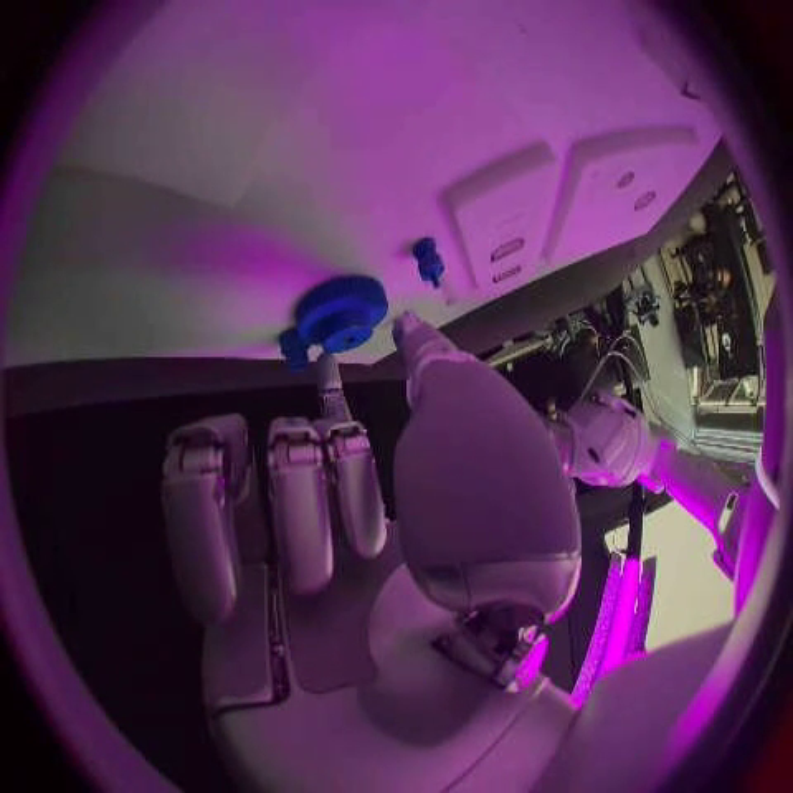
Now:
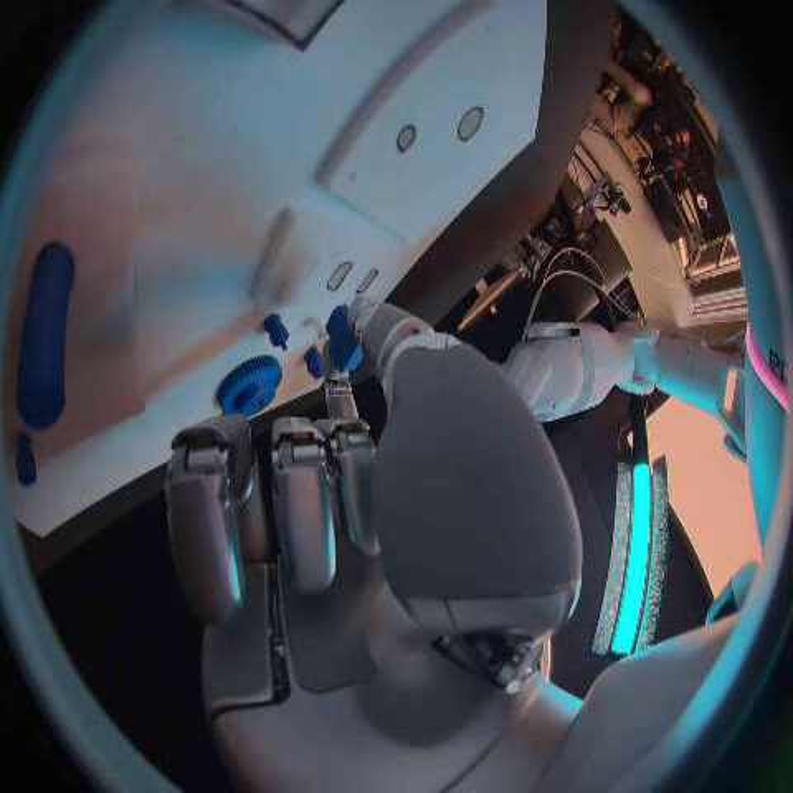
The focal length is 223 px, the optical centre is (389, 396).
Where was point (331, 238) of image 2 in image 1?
[536, 207]
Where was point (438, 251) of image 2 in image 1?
[539, 286]
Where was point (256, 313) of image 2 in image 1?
[428, 221]
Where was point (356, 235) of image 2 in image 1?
[542, 222]
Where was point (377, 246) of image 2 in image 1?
[535, 247]
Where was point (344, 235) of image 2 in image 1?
[540, 214]
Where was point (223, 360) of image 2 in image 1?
[349, 252]
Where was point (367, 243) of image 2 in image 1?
[537, 238]
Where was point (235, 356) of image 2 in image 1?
[362, 257]
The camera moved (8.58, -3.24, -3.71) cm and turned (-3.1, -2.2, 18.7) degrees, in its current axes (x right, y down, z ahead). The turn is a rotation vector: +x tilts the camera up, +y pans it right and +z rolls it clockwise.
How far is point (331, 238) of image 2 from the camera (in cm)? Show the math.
Same point in image 1: (536, 207)
Lens distortion: too large to triangulate
Depth by eye ~ 11.7 cm
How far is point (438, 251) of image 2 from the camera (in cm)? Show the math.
Same point in image 1: (539, 286)
Lens distortion: too large to triangulate
Depth by eye ~ 24.6 cm
